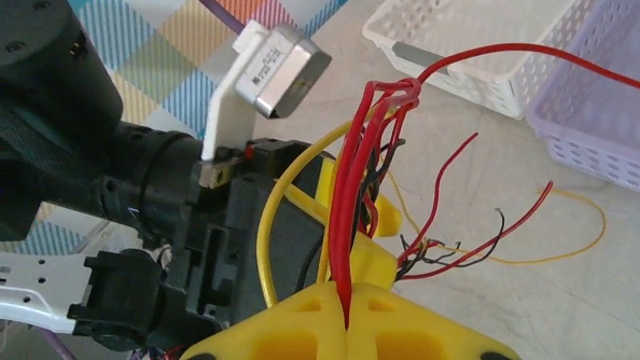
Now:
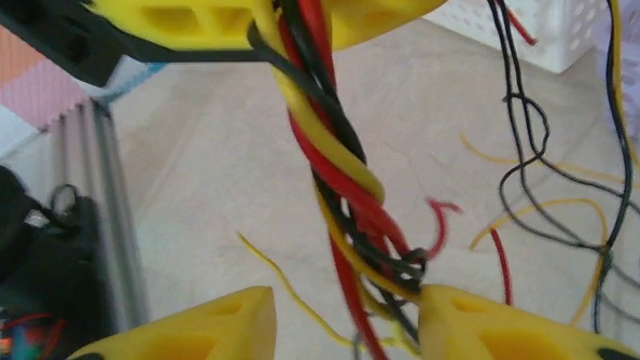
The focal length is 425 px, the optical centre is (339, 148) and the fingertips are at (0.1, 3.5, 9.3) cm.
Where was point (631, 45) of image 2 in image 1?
[551, 124]
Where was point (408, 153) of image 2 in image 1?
[420, 193]
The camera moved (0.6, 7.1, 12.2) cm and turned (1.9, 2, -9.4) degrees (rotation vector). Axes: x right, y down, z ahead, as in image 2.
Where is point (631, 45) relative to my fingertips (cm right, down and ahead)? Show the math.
Match in image 1: (551, 124)
Lens distortion: small
Without the rotation = (551, 124) rotated by (-1.9, -2, 9.4) degrees = (533, 171)
Parallax in y = 171 - 45 = 126 px
Pixels from centre = 171 - 148 = 23 px
Depth = (focal length * move down - pixels from centre * move ahead) / parallax = (425 * 7.1 - 23 * 12.2) / 126 = (3017.5 - 280.6) / 126 = 2736.9 / 126 = 21.7 cm
Right of the camera: about 15.1 cm
Down from the camera: about -5.3 cm
Offset = (right, down, depth) - fingertips = (15.1, -5.3, 21.7) - (0.1, 3.5, 9.3) = (15.0, -8.8, 12.4) cm
Would the fingertips close on that exact spot? no
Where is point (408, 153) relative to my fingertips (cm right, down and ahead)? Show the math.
Match in image 1: (420, 193)
Lens distortion: small
Without the rotation = (420, 193) rotated by (-1.9, -2, 9.4) degrees = (396, 218)
Parallax in y = 218 - 153 = 65 px
Pixels from centre = 218 - 148 = 70 px
Depth = (focal length * move down - pixels from centre * move ahead) / parallax = (425 * 7.1 - 70 * 12.2) / 65 = (3017.5 - 854) / 65 = 2163.5 / 65 = 33.3 cm
Right of the camera = (x - centre x) * depth / focal length = (408 - 339) * 33.3 / 425 = 5.4 cm
Down from the camera = (y - centre y) * depth / focal length = (153 - 148) * 33.3 / 425 = 0.4 cm
Offset = (right, down, depth) - fingertips = (5.4, 0.4, 33.3) - (0.1, 3.5, 9.3) = (5.3, -3.1, 24.0) cm
Would the fingertips close on that exact spot? no
